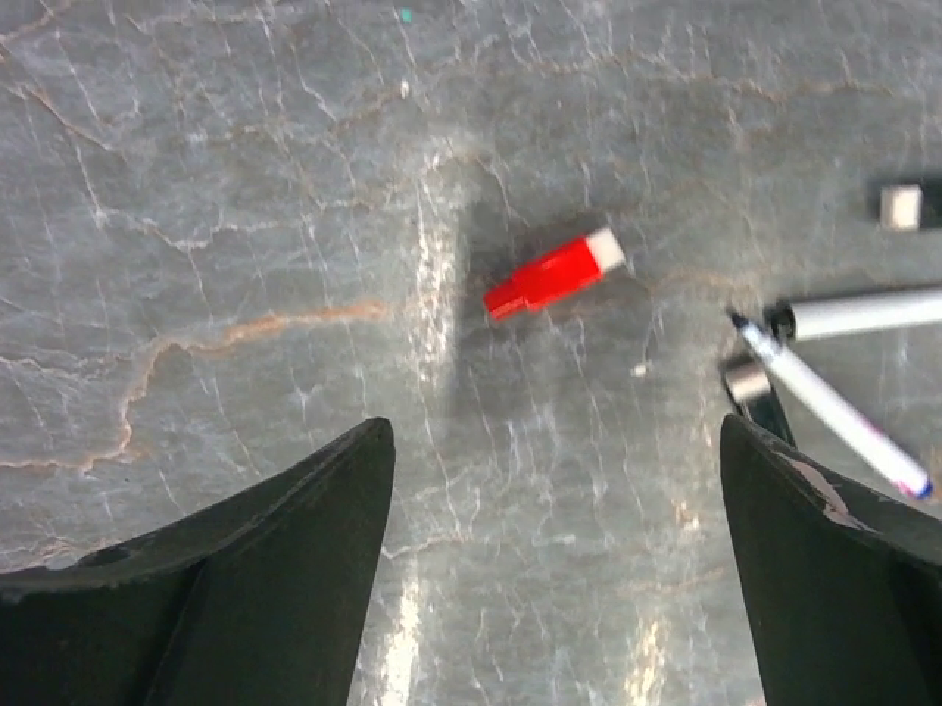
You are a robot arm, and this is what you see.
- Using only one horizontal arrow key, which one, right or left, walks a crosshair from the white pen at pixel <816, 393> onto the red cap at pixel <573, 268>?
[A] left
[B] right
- [A] left
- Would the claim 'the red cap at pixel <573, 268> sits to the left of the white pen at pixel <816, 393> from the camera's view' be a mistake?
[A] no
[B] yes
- [A] no
